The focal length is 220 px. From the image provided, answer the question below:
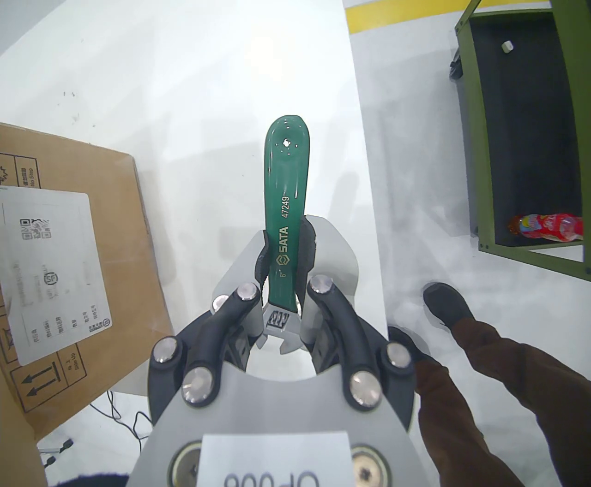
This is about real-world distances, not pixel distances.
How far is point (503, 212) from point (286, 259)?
2.454 ft

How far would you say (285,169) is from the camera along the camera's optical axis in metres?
0.11

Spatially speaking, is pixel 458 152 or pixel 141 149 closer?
pixel 141 149

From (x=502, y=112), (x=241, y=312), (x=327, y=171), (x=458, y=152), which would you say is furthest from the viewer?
(x=458, y=152)

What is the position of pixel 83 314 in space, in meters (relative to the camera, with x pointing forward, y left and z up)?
(0.183, 0.173, -0.066)

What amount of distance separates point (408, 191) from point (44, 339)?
87.6 centimetres

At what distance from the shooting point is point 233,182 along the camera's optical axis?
0.23m

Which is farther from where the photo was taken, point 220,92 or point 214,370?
point 220,92

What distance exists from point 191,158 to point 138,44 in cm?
15.4

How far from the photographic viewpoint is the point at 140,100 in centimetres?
24.7

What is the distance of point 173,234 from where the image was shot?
258 mm

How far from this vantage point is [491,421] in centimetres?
73.3

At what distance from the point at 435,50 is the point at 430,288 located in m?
0.81

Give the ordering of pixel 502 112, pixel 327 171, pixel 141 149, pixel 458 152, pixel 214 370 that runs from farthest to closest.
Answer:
pixel 458 152 > pixel 502 112 > pixel 141 149 > pixel 327 171 > pixel 214 370

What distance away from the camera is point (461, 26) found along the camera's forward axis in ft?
1.78

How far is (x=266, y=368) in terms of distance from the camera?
0.815ft

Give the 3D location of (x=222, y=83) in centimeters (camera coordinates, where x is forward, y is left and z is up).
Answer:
(22.1, 6.5, 15.9)

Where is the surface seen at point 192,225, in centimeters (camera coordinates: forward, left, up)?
(25.1, 10.6, 1.3)

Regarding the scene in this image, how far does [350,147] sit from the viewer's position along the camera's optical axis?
200mm

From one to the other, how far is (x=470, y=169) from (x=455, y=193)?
0.09 meters

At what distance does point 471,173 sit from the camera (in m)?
0.69

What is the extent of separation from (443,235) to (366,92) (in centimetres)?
56.3
